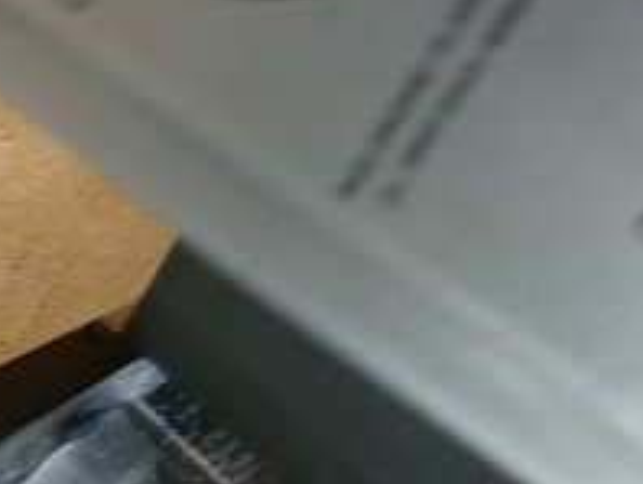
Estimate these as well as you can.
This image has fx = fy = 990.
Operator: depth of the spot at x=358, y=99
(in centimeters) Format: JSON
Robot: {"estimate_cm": 6.5}
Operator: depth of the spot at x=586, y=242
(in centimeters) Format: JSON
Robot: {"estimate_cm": 6.3}
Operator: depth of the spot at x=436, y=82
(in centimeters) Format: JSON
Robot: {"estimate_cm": 6.3}
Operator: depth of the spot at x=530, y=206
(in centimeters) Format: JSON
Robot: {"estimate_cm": 6.4}
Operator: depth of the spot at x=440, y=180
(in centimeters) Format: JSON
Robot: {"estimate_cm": 6.5}
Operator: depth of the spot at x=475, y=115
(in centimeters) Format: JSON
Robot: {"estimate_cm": 6.3}
